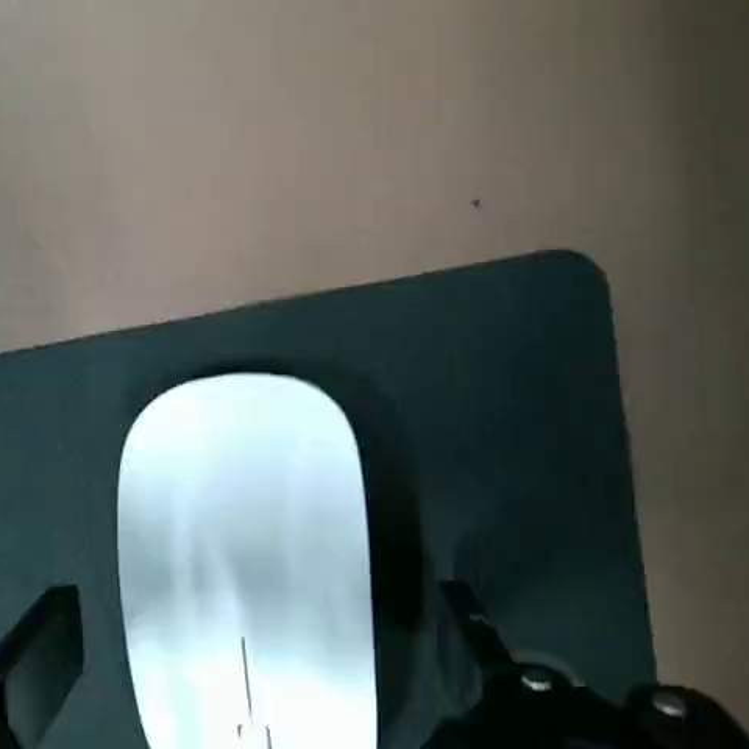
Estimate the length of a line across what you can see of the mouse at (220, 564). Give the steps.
Actual span ≈ 6.1 cm
Opposite edges: (118, 570), (369, 556)
Span in the image = sqrt((369 - 118)^2 + (570 - 556)^2) = 251 px
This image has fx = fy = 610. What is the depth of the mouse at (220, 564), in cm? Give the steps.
Depth = focal length * actual span / span in the image = 610 * 6.1 / 251 = 14.8 cm
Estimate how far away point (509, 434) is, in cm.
14.7
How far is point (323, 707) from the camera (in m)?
0.145
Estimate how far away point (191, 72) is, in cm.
14.7
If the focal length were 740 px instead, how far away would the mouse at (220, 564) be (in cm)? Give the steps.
Depth = focal length * actual span / span in the image = 740 * 6.1 / 251 = 18.0 cm
